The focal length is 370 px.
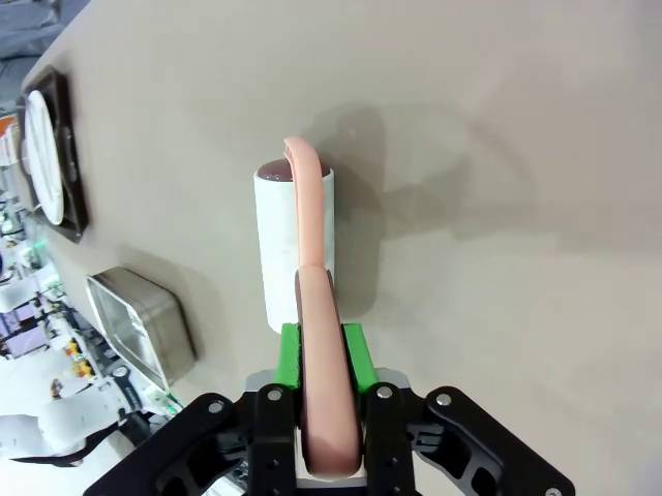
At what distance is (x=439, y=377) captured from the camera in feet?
0.774

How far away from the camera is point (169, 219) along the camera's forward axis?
13.70 inches

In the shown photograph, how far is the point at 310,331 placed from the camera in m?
0.138

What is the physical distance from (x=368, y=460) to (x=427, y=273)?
142 millimetres

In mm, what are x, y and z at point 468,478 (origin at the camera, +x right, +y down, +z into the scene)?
(39, 64, 89)

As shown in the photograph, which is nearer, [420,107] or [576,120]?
[576,120]

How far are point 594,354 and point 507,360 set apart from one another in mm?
54

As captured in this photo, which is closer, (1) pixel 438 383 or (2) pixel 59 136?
(1) pixel 438 383

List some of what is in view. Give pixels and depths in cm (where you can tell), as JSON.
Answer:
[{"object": "table", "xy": [497, 124], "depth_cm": 15.8}, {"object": "roller", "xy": [295, 247]}]

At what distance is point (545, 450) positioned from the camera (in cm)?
20.7

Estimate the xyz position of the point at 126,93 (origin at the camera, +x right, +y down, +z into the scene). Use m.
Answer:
(-0.209, -0.164, 0.319)

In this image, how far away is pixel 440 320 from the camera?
219 millimetres

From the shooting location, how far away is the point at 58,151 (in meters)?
0.444

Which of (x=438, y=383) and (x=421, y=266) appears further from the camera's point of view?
(x=438, y=383)

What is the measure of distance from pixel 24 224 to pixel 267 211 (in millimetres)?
2800

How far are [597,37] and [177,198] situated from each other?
0.338 m

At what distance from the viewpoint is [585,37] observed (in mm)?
116

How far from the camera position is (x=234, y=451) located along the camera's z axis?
99 mm
